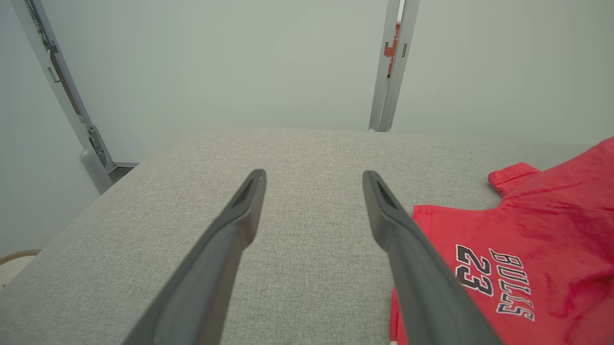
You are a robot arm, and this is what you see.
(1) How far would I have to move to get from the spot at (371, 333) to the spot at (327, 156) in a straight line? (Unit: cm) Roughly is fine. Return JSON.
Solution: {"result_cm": 24}
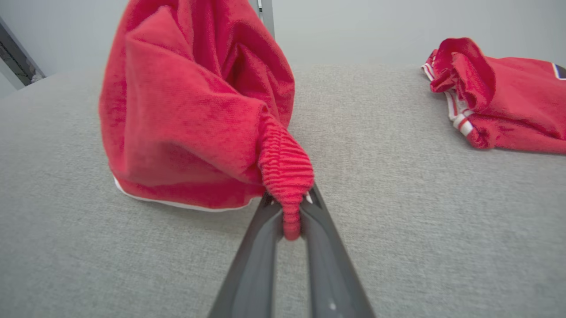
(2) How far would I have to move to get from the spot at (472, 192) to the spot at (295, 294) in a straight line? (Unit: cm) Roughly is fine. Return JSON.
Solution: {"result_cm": 15}
